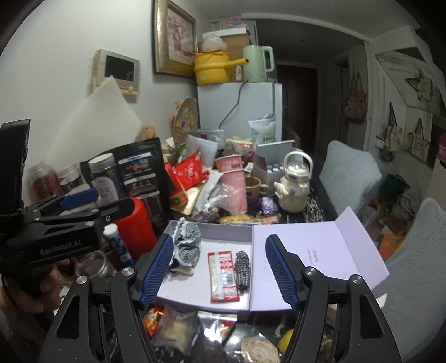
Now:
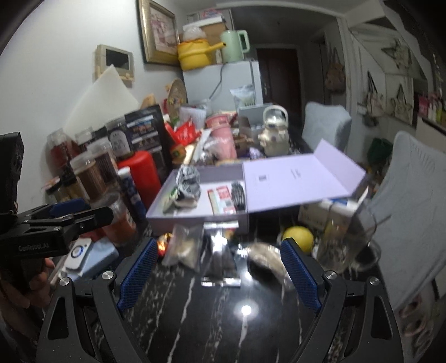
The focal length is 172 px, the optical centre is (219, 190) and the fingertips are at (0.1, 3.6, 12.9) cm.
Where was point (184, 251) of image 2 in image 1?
[175, 334]
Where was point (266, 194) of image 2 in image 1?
[274, 289]
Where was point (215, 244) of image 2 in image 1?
[208, 338]
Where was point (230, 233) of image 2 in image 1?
[227, 331]
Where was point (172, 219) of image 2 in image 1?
[163, 299]
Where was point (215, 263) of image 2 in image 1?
[206, 358]
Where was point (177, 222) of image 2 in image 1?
[168, 303]
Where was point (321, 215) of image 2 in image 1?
[332, 315]
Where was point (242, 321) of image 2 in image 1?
out of view
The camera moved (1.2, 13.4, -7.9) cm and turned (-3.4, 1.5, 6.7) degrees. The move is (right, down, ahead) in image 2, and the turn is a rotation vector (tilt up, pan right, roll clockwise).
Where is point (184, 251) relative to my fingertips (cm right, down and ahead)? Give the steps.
Match in image 1: (175, 334)
Lens distortion: too large to triangulate
Estimated depth ~ 29.9 cm
Right of the camera ~ -6.5 cm
Down from the camera ~ 11.2 cm
From the fingertips = (right, down, depth) - fingertips = (-6.5, 11.2, 29.9) - (0.1, 3.6, 12.9) = (-6.6, 7.6, 17.0) cm
Between the fingers? no
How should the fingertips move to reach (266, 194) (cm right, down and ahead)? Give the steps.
Match in image 1: (274, 289)
Lens distortion: too large to triangulate
Estimated depth ~ 34.7 cm
Right of the camera ~ 9.7 cm
Down from the camera ~ 0.8 cm
From the fingertips = (right, down, depth) - fingertips = (9.7, 0.8, 34.7) - (0.1, 3.6, 12.9) = (9.6, -2.8, 21.8) cm
Between the fingers? no
